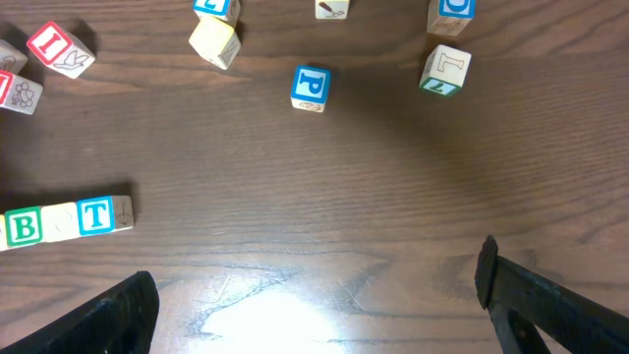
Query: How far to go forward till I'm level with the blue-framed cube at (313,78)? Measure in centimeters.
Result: 21.1 centimetres.
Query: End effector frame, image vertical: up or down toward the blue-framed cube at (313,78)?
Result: Up.
